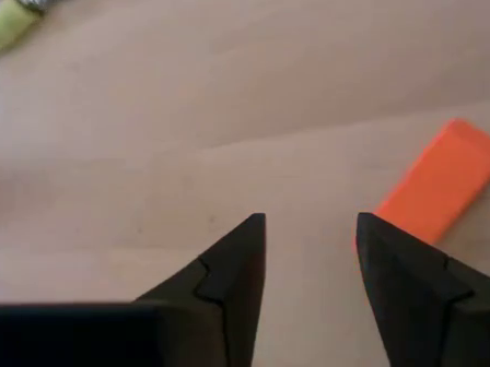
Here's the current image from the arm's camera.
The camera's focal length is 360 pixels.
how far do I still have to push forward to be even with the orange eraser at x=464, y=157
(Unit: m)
~0.013 metres

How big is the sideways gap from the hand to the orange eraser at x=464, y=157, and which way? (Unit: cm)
right by 4.9 centimetres

